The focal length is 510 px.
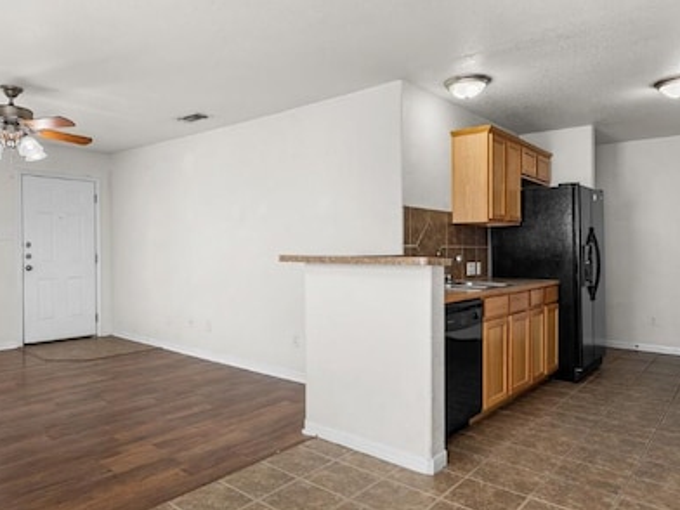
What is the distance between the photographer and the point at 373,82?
4.01 metres

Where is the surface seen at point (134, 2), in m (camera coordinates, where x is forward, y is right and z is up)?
(2.55, -1.09, 1.33)

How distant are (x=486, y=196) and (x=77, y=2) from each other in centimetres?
337

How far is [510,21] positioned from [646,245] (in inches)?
172

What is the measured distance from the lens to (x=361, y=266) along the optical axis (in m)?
3.06

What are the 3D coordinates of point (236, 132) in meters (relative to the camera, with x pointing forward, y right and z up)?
(5.14, -1.08, 1.26)

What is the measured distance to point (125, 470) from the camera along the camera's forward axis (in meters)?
2.66

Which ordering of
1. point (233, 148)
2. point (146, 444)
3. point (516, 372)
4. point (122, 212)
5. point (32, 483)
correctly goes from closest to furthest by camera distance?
point (32, 483) → point (146, 444) → point (516, 372) → point (233, 148) → point (122, 212)

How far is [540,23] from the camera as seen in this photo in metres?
3.11

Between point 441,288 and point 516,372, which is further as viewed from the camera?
point 516,372

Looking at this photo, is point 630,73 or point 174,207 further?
point 174,207

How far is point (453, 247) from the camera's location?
15.6 ft

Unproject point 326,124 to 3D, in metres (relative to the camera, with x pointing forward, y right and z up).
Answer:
(4.43, -0.14, 1.14)

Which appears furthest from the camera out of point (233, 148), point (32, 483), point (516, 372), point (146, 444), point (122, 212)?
point (122, 212)

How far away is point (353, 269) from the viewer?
3121 millimetres

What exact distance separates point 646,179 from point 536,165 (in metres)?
1.88

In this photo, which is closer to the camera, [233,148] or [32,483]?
[32,483]

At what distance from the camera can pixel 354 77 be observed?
387cm

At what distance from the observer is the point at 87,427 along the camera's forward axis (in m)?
3.25

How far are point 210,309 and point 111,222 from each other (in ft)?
7.83

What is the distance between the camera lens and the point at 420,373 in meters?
2.88

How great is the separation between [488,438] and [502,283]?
151 centimetres

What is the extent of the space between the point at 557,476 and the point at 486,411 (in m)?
0.81
